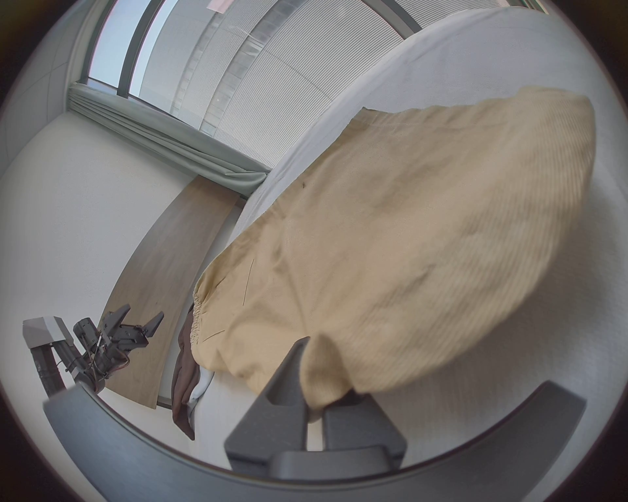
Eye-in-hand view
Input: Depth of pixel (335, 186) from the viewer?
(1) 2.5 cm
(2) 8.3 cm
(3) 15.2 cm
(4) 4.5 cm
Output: (3) 15.2 cm
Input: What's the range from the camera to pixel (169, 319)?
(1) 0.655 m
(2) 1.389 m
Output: (1) 0.655 m
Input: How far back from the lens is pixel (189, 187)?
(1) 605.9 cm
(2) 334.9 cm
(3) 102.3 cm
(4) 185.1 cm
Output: (3) 102.3 cm
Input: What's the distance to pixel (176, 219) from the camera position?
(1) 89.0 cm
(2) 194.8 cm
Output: (1) 89.0 cm
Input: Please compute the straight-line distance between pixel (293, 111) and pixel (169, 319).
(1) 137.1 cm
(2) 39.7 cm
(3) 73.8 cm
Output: (1) 137.1 cm
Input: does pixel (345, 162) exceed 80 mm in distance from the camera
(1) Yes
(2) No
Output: (1) Yes
